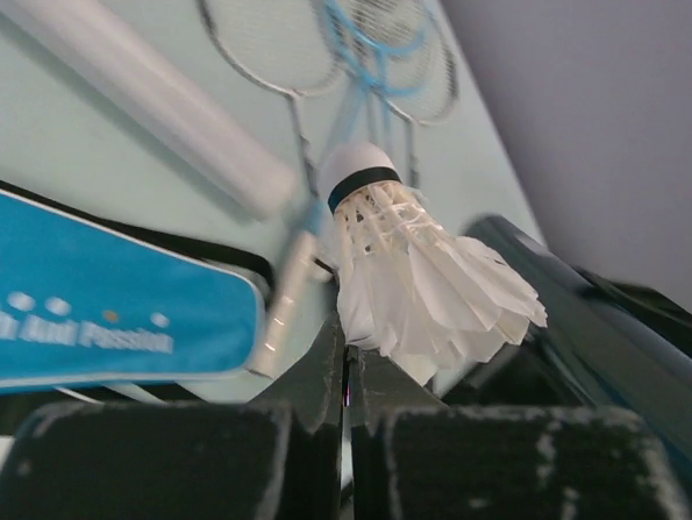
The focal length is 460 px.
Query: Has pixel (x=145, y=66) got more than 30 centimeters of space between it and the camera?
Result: yes
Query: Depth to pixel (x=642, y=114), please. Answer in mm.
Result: approx. 689 millimeters
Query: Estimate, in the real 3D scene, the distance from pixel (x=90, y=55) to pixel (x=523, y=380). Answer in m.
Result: approx. 0.626 meters
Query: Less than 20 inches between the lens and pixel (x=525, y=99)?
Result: no
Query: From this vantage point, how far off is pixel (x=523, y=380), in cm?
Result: approx. 62.4 centimeters
